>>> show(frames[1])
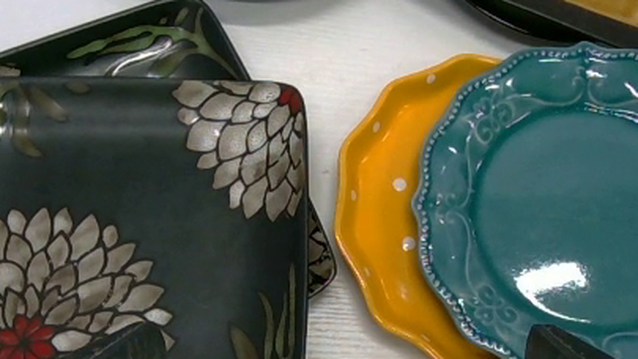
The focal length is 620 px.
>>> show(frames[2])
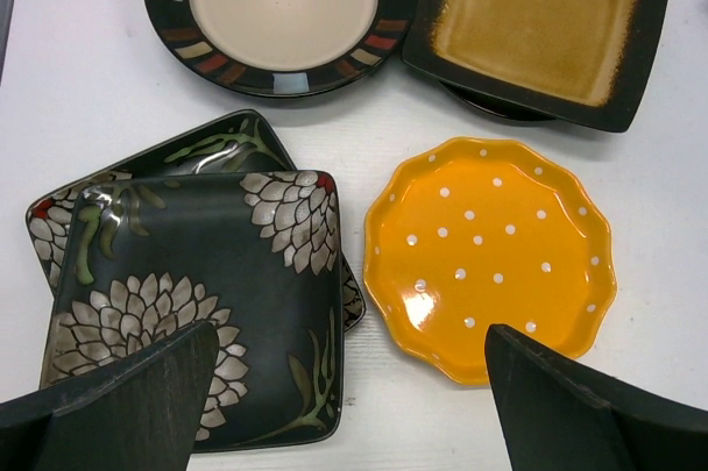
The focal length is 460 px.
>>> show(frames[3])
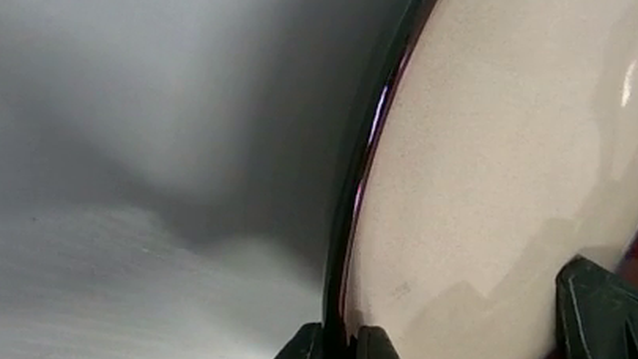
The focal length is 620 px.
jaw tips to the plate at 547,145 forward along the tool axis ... 63 mm
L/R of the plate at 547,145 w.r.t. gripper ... right
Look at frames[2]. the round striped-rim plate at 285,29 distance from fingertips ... 326 mm
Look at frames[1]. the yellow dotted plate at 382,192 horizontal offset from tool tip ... right by 13 mm
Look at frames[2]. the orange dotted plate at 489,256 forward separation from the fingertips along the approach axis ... 157 mm
